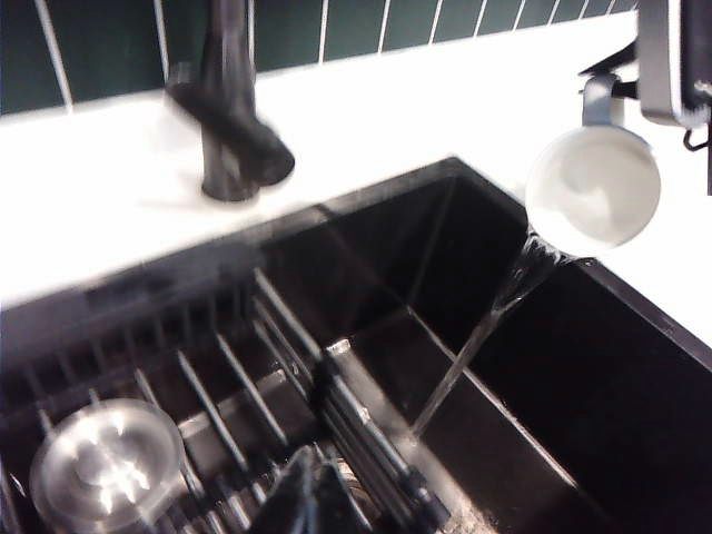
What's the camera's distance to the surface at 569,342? approximately 47.0 centimeters
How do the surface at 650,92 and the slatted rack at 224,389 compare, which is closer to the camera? the surface at 650,92
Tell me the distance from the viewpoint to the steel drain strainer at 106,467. approximately 30.9 centimeters
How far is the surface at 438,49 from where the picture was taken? approximately 59.5 centimeters
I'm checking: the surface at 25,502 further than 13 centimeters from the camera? yes
